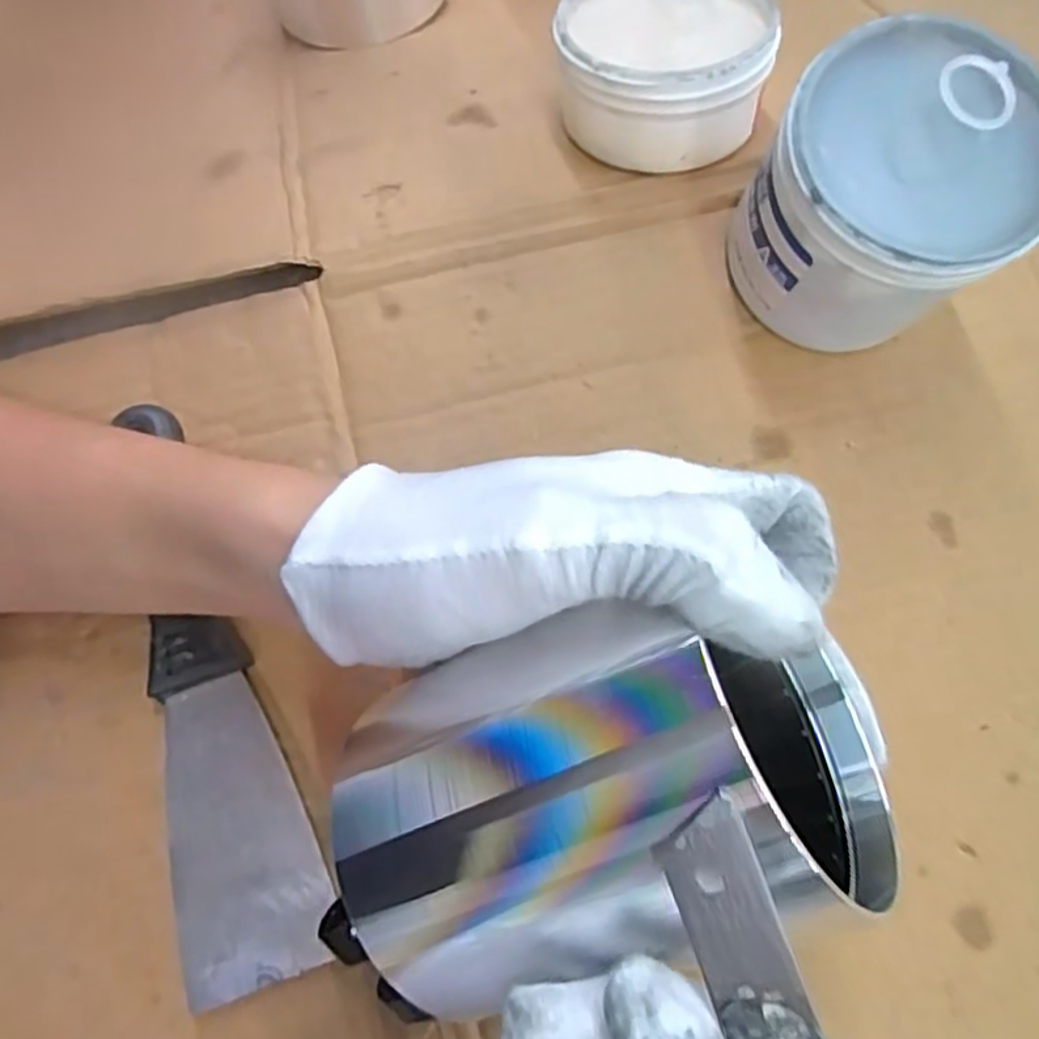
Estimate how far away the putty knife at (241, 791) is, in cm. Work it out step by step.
Edges: (221, 617), (264, 988)
Physical size parallel to the image plane ≈ 12.3 cm
Size in pixels = √((264 − 221)² + (988 − 617)²) = 373 px
Focal length ≈ 790 px
Distance from the camera = focal length × physical size ÷ size in pixels = 790 × 12.3 ÷ 373 = 26.1 cm
